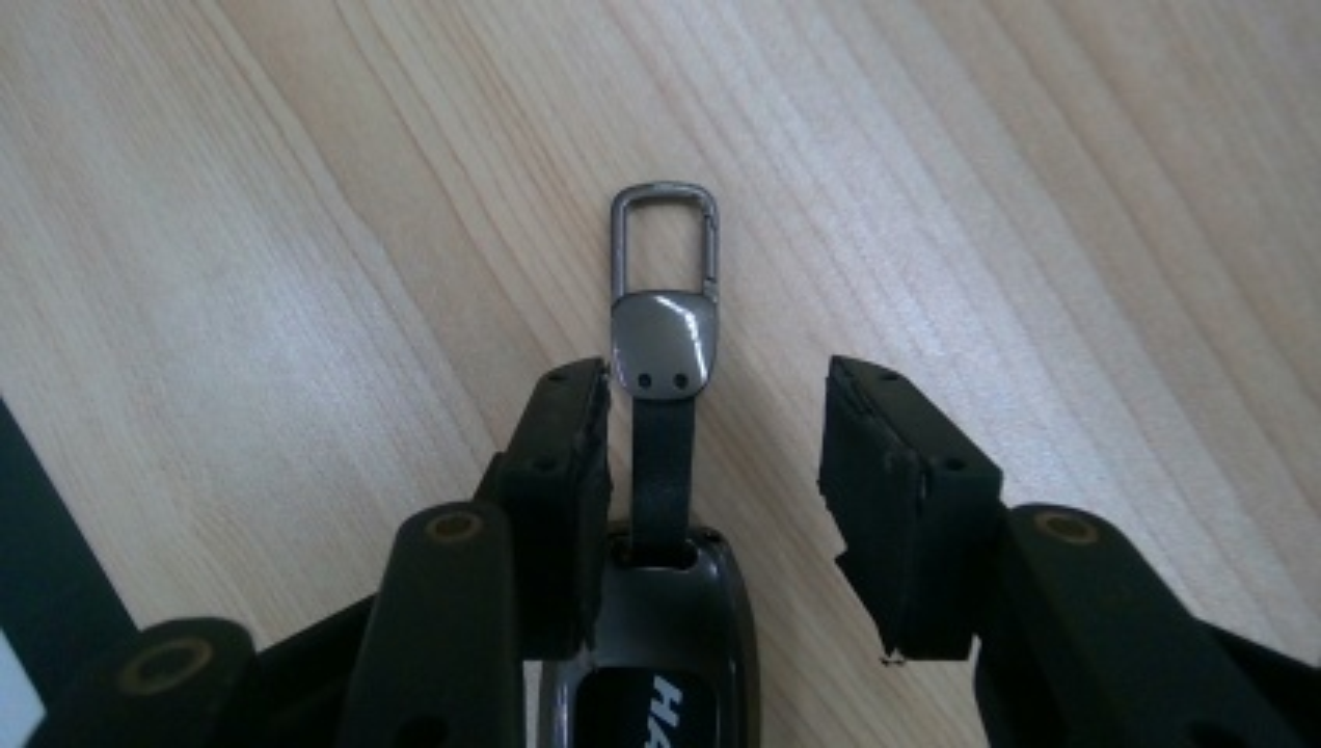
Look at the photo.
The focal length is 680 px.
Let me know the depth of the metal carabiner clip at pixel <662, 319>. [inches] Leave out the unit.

5.1

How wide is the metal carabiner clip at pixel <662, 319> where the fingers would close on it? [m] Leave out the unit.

0.021

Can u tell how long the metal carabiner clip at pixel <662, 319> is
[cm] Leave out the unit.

4.3

